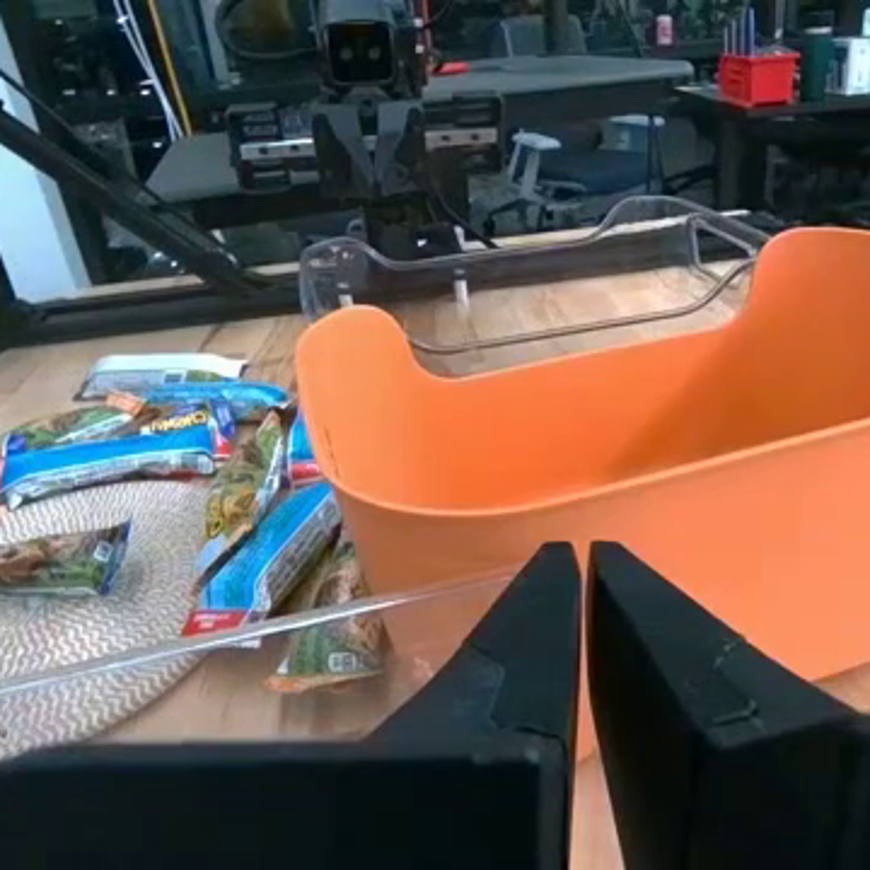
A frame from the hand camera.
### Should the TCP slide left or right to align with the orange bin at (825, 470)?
right

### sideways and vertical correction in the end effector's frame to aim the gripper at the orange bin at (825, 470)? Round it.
8 centimeters right; 3 centimeters down

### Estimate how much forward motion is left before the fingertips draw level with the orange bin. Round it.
10 centimeters

